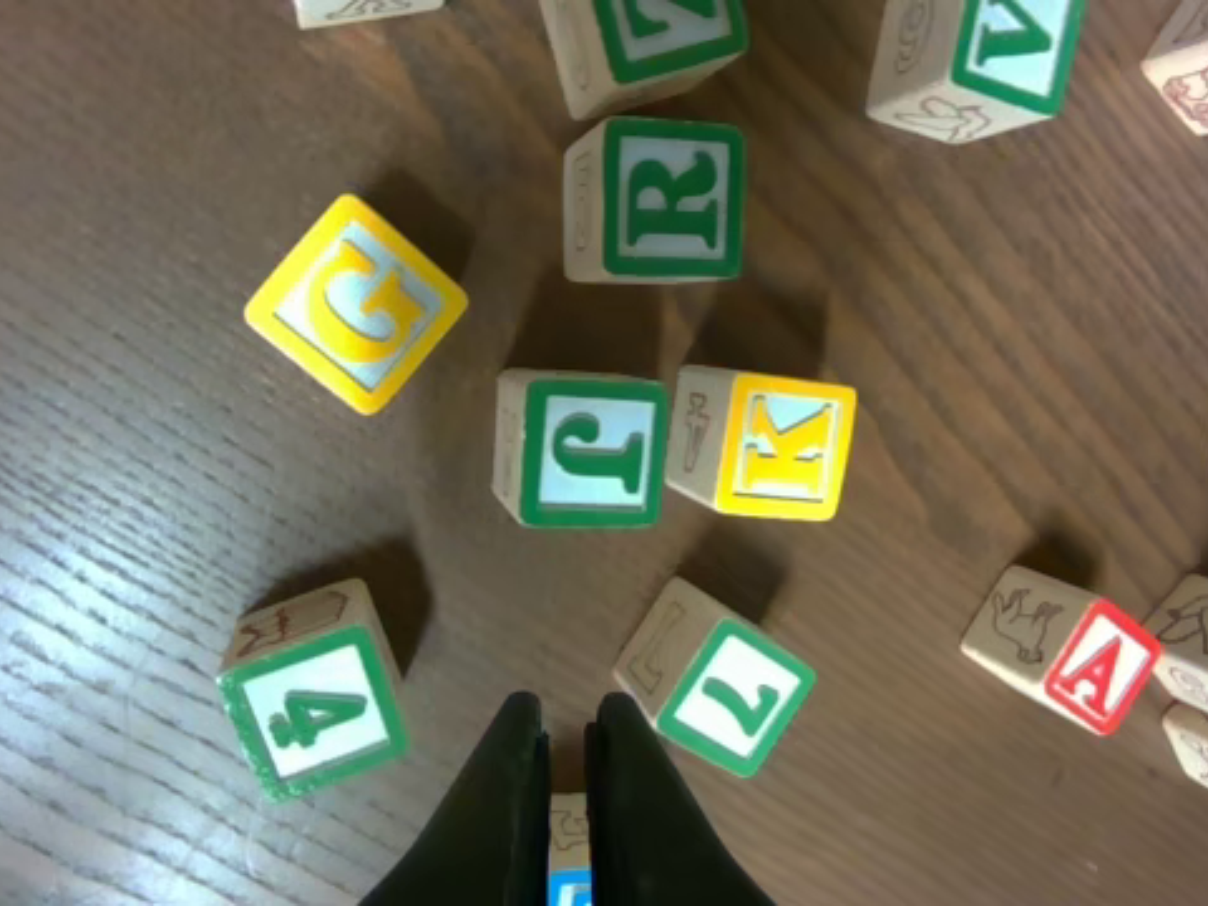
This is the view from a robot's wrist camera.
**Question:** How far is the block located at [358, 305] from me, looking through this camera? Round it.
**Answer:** The range from the camera to the block located at [358, 305] is 15 cm.

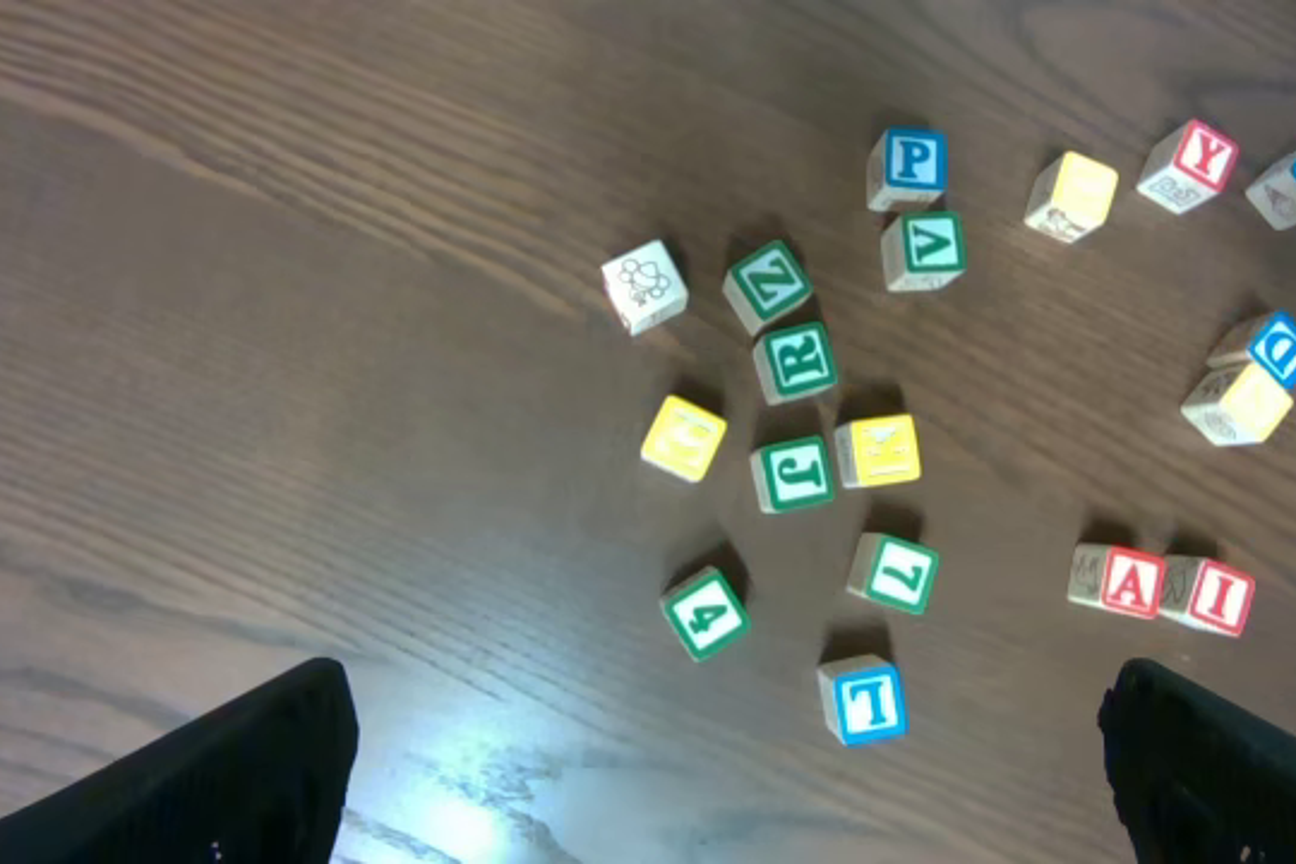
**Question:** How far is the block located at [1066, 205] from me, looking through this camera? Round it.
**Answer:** The range from the camera to the block located at [1066, 205] is 39 cm.

